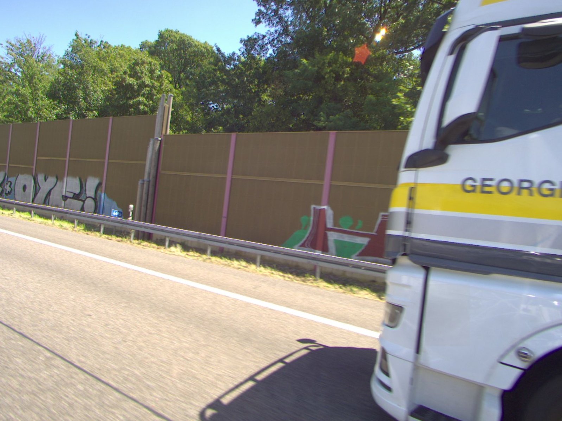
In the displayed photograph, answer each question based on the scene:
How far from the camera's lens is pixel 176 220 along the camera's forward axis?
574 inches

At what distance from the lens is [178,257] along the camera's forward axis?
10921 millimetres

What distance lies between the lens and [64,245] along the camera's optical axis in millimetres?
10036

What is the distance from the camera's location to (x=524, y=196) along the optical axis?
7.54 ft

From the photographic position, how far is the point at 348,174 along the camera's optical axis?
36.6ft

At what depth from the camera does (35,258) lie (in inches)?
291

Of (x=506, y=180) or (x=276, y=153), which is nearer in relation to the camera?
(x=506, y=180)

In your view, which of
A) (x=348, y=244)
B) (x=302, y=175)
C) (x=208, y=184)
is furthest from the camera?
(x=208, y=184)

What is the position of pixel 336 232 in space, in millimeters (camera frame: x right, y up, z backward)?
(1764, -677, -11253)

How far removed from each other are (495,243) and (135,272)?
6900mm

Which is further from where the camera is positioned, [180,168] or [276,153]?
[180,168]

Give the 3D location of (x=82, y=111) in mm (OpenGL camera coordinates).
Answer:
(-18125, 8728, -30782)

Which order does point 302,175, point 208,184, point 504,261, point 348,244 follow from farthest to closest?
point 208,184 → point 302,175 → point 348,244 → point 504,261

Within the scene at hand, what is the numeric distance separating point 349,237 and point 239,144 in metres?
5.42

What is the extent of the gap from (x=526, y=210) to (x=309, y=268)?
9461 mm

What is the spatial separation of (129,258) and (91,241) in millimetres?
3712

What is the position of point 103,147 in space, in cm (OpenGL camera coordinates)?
(-1033, 350, -1965)

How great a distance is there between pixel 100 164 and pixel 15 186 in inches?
400

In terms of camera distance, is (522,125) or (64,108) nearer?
(522,125)

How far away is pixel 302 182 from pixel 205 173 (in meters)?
4.36

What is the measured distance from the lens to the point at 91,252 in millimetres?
9457

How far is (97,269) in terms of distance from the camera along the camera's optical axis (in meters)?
7.17

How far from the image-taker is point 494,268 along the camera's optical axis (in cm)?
236
